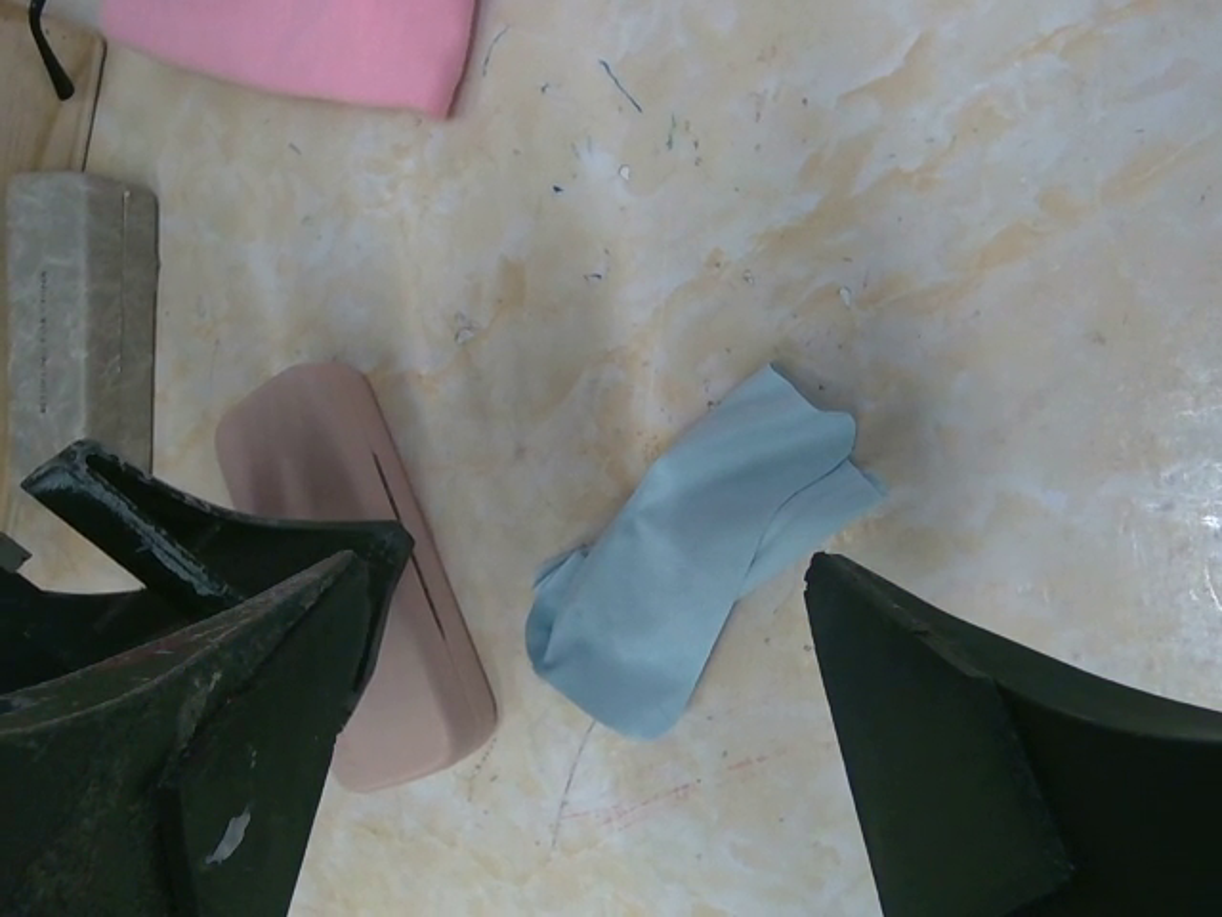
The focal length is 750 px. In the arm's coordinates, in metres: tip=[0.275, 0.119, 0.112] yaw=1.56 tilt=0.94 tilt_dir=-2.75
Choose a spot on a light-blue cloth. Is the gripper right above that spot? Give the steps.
Light-blue cloth: at (760, 482)
Where the gripper would land: (731, 522)
Error right in the picture ~ 0.008 m
Error up in the picture ~ 0.013 m
Picture right, in the arm's axes = (cos(yaw), sin(yaw)) = (cos(1.56), sin(1.56)) = (0.011, 1.000)
Picture up, in the arm's axes = (-sin(yaw), cos(yaw)) = (-1.000, 0.011)
Move = error right * picture right + error up * picture up = 0.008 * (0.011, 1.000) + 0.013 * (-1.000, 0.011) = (-0.013, 0.008) m
Target = tip + move = (0.275, 0.119) + (-0.013, 0.008) = (0.262, 0.127) m
Length of the move = sqrt((-0.013)**2 + 0.008**2) = 0.015 m
Lined up (within 0.02 m)? 0.015 < 0.02, so yes
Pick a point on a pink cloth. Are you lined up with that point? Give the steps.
Pink cloth: at (367, 52)
Where the gripper would land: (731, 522)
Error right in the picture ~ -0.134 m
Error up in the picture ~ 0.164 m
Picture right, in the arm's axes = (cos(yaw), sin(yaw)) = (cos(1.56), sin(1.56)) = (0.011, 1.000)
Picture up, in the arm's axes = (-sin(yaw), cos(yaw)) = (-1.000, 0.011)
Move = error right * picture right + error up * picture up = -0.134 * (0.011, 1.000) + 0.164 * (-1.000, 0.011) = (-0.165, -0.132) m
Target = tip + move = (0.275, 0.119) + (-0.165, -0.132) = (0.110, -0.013) m
Length of the move = sqrt((-0.165)**2 + (-0.132)**2) = 0.211 m
Lined up (within 0.02 m)? 0.211 >= 0.02, so no
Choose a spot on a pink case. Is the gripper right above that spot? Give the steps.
Pink case: at (308, 449)
Where the gripper would land: (731, 522)
Error right in the picture ~ -0.161 m
Error up in the picture ~ 0.019 m
Picture right, in the arm's axes = (cos(yaw), sin(yaw)) = (cos(1.56), sin(1.56)) = (0.011, 1.000)
Picture up, in the arm's axes = (-sin(yaw), cos(yaw)) = (-1.000, 0.011)
Move = error right * picture right + error up * picture up = -0.161 * (0.011, 1.000) + 0.019 * (-1.000, 0.011) = (-0.021, -0.161) m
Target = tip + move = (0.275, 0.119) + (-0.021, -0.161) = (0.254, -0.042) m
Length of the move = sqrt((-0.021)**2 + (-0.161)**2) = 0.162 m
Lined up (within 0.02 m)? 0.162 >= 0.02, so no
